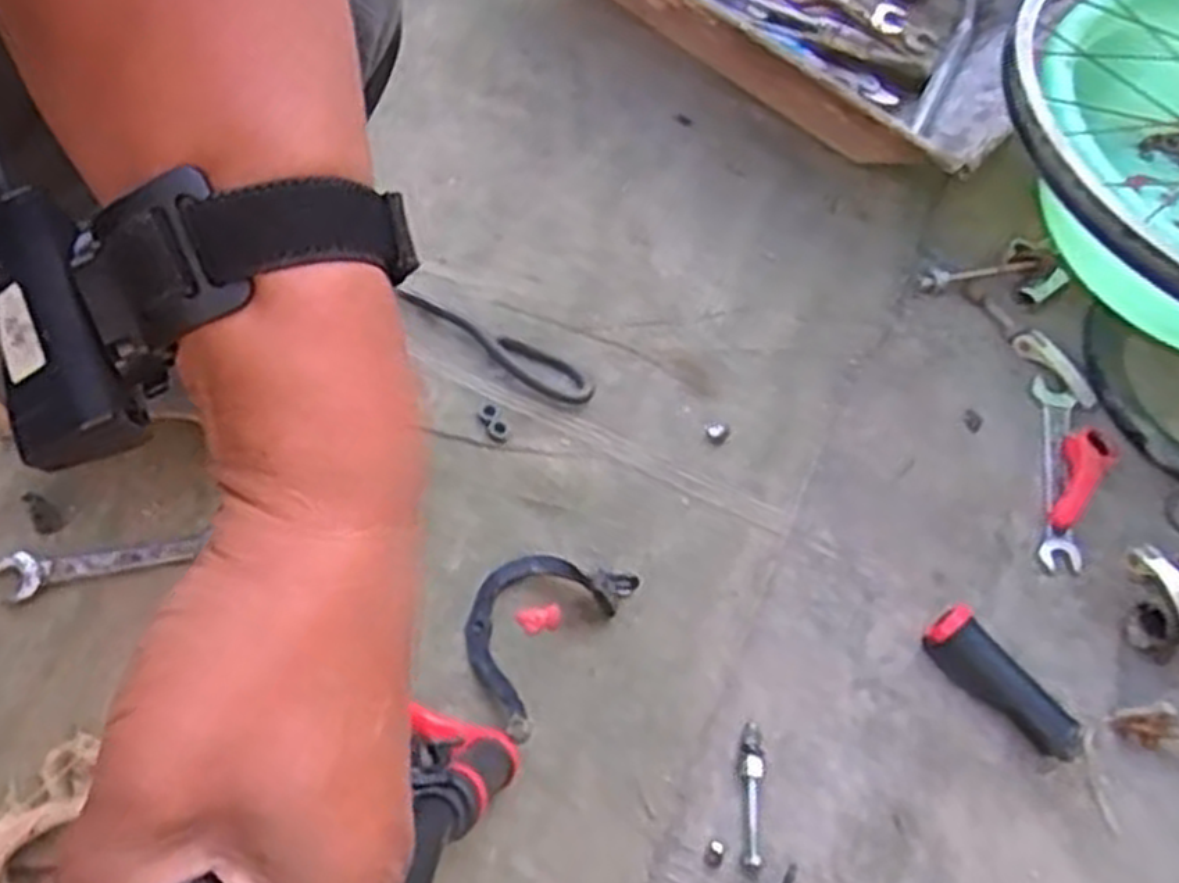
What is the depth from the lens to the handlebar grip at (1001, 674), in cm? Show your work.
Opposite edges: (935, 620), (1072, 761)
True size across the view ~ 12.5 cm
Size in the image = sqrt((1072 - 935)**2 + (761 - 620)**2) = 197 px
Focal length ~ 1090 px
Depth = focal length * true size / size in the image = 1090 * 12.5 / 197 = 69.2 cm
